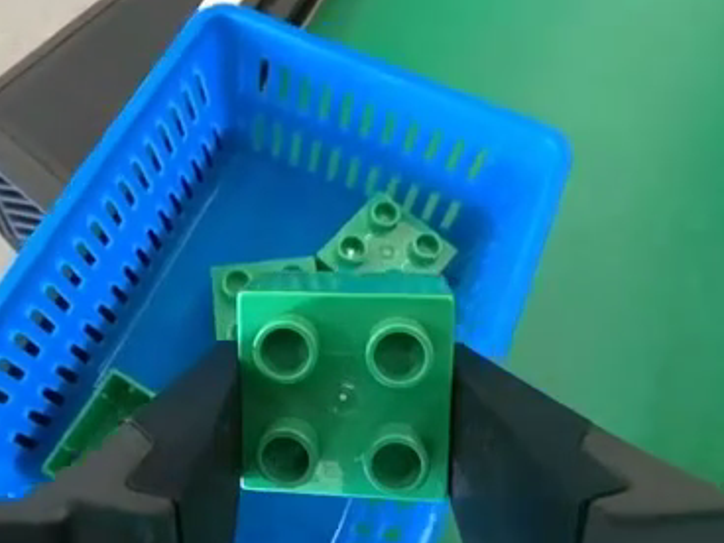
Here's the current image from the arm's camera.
> Tell me the distance from the viewpoint to the green four-stud brick seen at 345,416. Answer in millimeters.
96 mm, roughly.
> Please tell me whether the point at 221,439 or the point at 221,325 is farther from the camera.
It's the point at 221,325.
> please estimate depth for the point at 427,260
Answer in millimeters.
191 mm from the camera.
> Say the depth of the point at 392,120. Answer in millimeters.
It's 182 mm away.
> What's the distance to the point at 329,420 from the camera position in millimeters?
Maybe 96 mm.
> i need the depth for the point at 48,32
Answer in millimeters.
Its depth is about 1217 mm.
> Is the point at 203,124 out past 300 mm from the camera? True or false?
false
